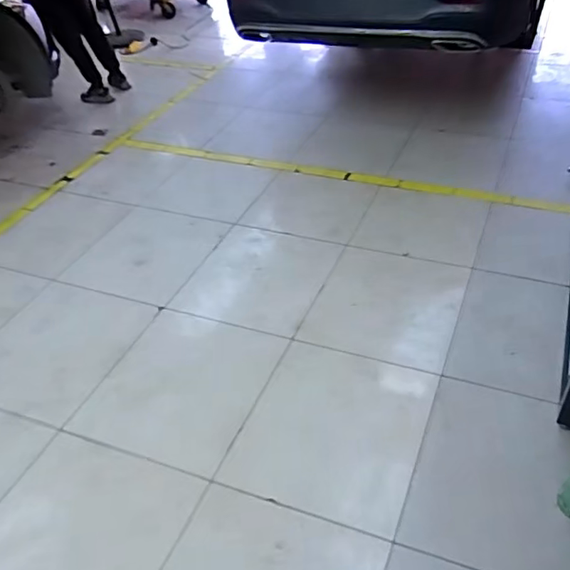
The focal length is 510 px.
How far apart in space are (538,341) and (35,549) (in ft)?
5.564

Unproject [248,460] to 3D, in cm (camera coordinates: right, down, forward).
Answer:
(-10.1, 55.5, 168.4)

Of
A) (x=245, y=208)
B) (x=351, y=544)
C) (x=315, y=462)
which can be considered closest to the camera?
(x=351, y=544)

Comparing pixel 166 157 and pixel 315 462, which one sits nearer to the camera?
pixel 315 462

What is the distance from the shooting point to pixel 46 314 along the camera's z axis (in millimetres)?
2204

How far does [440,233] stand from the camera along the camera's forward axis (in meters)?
2.246

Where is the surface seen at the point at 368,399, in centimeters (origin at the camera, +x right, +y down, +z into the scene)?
(29.2, 38.7, 171.7)

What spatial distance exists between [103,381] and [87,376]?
5.7cm

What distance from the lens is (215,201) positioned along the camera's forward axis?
8.521 feet

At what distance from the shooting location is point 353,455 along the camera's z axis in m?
1.630

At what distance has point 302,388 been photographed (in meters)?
1.821

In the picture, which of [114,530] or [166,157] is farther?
[166,157]

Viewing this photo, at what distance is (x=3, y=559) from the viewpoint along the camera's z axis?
1632 mm

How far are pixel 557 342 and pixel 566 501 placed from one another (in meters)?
0.523

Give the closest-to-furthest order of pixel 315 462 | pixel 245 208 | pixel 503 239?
pixel 315 462, pixel 503 239, pixel 245 208

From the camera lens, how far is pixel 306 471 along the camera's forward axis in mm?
1637

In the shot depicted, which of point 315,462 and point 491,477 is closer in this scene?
point 491,477

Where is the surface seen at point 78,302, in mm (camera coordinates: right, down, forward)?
(-794, 70, 2223)

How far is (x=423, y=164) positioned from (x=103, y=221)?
1543mm

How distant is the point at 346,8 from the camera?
2.517m

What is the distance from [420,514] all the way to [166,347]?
1146 mm

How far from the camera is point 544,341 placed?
167.8 centimetres

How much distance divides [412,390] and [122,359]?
1.085 meters
